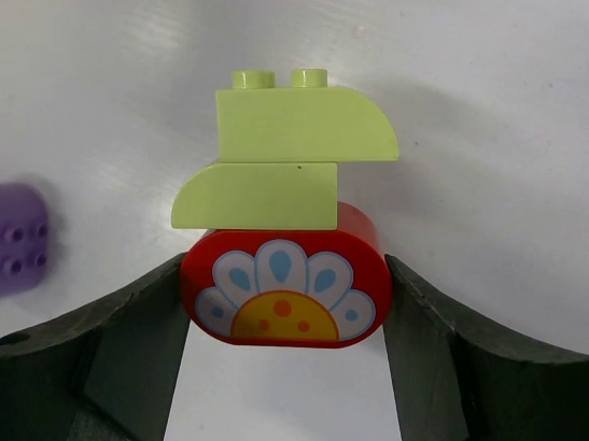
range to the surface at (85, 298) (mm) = 234
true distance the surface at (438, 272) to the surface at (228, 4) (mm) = 163
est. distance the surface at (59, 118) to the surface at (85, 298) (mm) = 99
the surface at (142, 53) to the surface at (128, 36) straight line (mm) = 12
